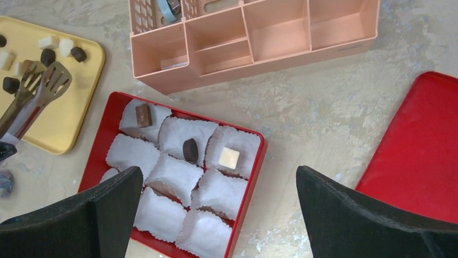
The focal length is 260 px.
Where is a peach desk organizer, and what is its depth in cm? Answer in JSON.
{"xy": [292, 37], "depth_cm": 38.1}
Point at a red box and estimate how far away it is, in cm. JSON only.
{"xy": [97, 167], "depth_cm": 42.6}
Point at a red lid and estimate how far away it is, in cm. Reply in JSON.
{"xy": [417, 178], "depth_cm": 34.1}
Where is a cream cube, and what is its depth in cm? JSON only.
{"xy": [229, 156], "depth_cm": 38.9}
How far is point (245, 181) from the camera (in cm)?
38.7
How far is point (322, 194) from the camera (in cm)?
11.2
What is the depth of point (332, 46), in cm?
34.8
